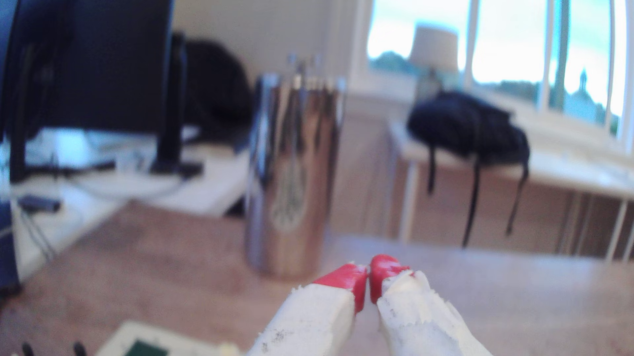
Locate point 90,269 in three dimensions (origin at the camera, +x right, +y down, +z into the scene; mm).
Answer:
(-258, 89, 352)

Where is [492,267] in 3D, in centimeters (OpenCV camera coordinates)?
(20.5, 10.5, 48.1)

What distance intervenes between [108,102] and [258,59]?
3.523 ft

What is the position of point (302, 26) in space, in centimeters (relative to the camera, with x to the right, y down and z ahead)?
(-12.2, -64.8, 153.3)

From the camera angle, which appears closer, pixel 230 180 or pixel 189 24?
pixel 230 180

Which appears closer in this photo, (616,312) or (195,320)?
(195,320)

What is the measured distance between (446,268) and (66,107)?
66.8 cm

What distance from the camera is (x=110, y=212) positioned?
1.612 feet

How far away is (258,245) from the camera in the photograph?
42.3cm

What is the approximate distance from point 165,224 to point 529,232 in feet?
5.538

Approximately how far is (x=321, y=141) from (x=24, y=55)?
589 millimetres

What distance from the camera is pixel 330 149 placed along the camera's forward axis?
410 mm

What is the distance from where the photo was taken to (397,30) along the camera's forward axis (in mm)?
1538

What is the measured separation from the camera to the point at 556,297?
1.354 feet

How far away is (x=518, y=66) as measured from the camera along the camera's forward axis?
5.071ft

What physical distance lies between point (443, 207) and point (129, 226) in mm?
1414

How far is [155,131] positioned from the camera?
62.8cm

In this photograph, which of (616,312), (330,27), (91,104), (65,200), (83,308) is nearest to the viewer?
(83,308)

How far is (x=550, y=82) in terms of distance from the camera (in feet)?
5.079

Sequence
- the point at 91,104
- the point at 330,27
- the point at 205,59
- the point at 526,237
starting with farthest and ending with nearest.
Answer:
the point at 526,237 > the point at 330,27 > the point at 205,59 > the point at 91,104

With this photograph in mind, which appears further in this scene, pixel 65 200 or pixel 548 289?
pixel 65 200

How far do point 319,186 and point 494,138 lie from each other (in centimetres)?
81.9

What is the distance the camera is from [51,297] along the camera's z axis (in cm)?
28.6
